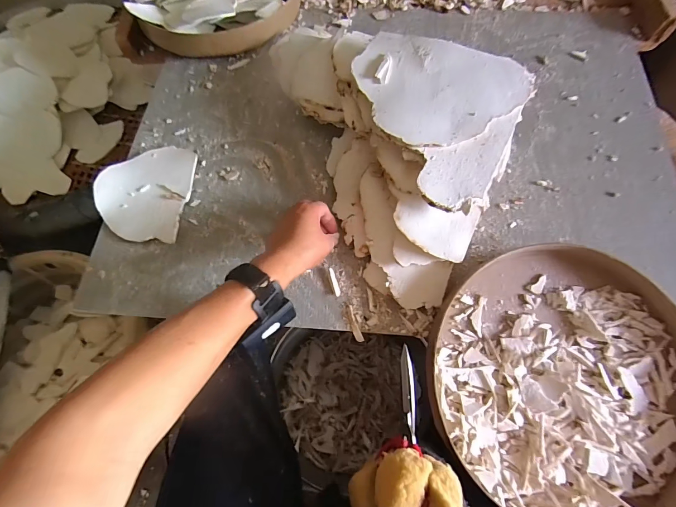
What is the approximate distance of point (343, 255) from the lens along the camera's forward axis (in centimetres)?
46.4

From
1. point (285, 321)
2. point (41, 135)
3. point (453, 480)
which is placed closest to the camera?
point (453, 480)

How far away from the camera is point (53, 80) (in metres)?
0.800

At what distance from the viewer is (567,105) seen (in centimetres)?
56.3

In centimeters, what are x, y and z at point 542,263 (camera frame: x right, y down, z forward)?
(26.2, 1.3, 45.0)

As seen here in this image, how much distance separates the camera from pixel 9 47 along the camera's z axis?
77.1 cm

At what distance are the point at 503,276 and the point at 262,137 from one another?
397 millimetres

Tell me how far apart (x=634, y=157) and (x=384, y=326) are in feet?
1.502

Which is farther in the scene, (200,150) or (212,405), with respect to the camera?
(200,150)

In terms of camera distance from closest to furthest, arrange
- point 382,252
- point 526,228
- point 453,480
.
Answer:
point 453,480 < point 382,252 < point 526,228

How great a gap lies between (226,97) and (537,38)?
0.544m

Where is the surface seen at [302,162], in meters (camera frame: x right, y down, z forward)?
(-0.054, -0.137, 0.519)

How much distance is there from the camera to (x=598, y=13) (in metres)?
0.638

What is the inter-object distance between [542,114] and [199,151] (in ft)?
1.764

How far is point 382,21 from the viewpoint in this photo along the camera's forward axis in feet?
2.073

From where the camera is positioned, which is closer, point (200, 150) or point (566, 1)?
point (200, 150)

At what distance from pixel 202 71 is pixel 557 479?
0.762 m

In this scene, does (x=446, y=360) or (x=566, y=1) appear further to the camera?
(x=566, y=1)

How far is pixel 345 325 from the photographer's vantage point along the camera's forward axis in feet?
1.414

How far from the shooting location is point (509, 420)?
38.9 cm

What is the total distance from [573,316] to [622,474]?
0.169 meters

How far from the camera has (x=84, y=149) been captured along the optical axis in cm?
86.0

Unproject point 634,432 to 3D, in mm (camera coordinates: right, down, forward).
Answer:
(323, 195, 384)
